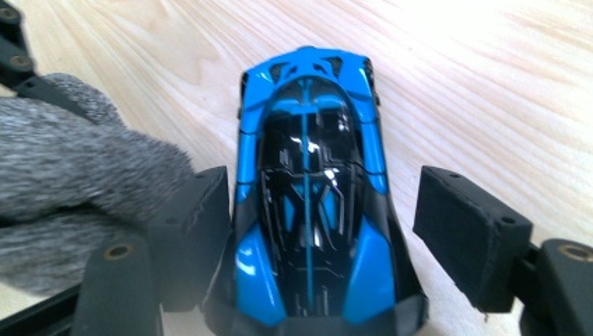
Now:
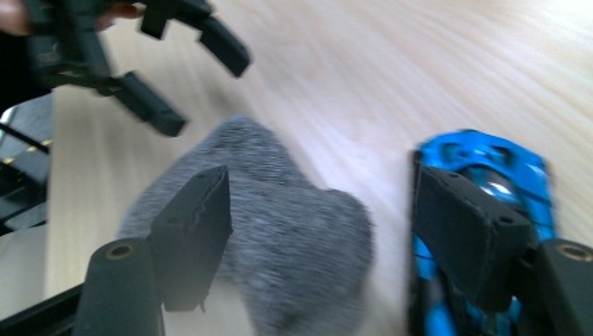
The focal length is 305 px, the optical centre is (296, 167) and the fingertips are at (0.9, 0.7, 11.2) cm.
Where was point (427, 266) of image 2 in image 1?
[243, 191]
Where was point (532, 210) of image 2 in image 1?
[359, 111]
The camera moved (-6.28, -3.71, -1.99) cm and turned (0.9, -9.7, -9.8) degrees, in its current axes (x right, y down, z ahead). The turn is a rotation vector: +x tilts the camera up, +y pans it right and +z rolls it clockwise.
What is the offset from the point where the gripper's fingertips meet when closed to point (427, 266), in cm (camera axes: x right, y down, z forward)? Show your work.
Same point in image 1: (243, 191)
Lens distortion: small
With the camera's turn undone = (243, 191) rotated by (-0.9, 9.7, 9.8) degrees = (291, 191)
Parallax in x = 291 − 427 = -136 px
Pixels from centre = 291 − 296 = -5 px
Depth = (focal length × move right − pixels from centre × move ahead) / parallax = (305 × (-6.28) − (-5) × (-1.99)) / (-136) = (-1915.4 − 9.95) / (-136) = -1925.35 / (-136) = 14.2 cm
Right of the camera = (x − centre x) × depth / focal length = (427 − 296) × 14.2 / 305 = 6.1 cm
Down from the camera = (y − centre y) × depth / focal length = (266 − 167) × 14.2 / 305 = 4.6 cm
From the fingertips = (right, down, depth) − fingertips = (6.1, 4.6, 14.2) − (0.9, 0.7, 11.2) = (5.2, 3.9, 3.0) cm
Between the fingers? no
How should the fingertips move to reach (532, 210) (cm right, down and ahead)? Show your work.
Same point in image 1: (359, 111)
Lens distortion: small
With the camera's turn undone = (359, 111) rotated by (-0.9, 9.7, 9.8) degrees = (424, 130)
Parallax in x = 424 − 532 = -108 px
Pixels from centre = 424 − 296 = 128 px
Depth = (focal length × move right − pixels from centre × move ahead) / parallax = (305 × (-6.28) − 128 × (-1.99)) / (-108) = (-1915.4 − (-254.72)) / (-108) = -1660.68 / (-108) = 15.4 cm
Right of the camera ≈ 12.1 cm
Down from the camera ≈ 2.2 cm
From the fingertips = (right, down, depth) − fingertips = (12.1, 2.2, 15.4) − (0.9, 0.7, 11.2) = (11.2, 1.5, 4.2) cm
Between the fingers? no
